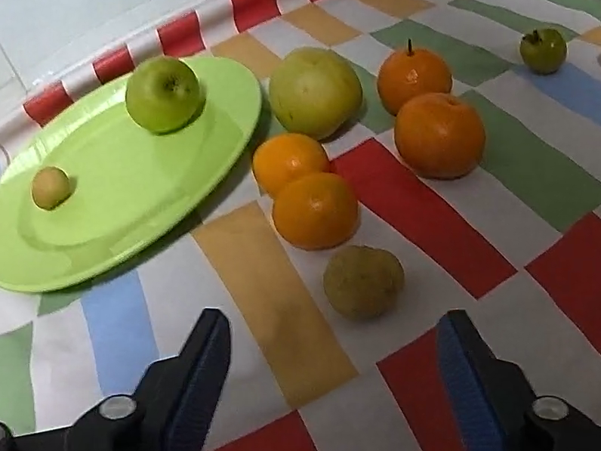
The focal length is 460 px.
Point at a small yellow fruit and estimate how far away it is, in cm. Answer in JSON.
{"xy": [365, 279], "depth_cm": 15.8}
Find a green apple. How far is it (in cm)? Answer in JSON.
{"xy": [164, 95], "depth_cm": 26.9}
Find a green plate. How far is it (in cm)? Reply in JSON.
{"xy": [134, 180], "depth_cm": 26.6}
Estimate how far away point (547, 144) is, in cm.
21.2
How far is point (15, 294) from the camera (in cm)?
22.2
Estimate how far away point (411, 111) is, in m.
0.201
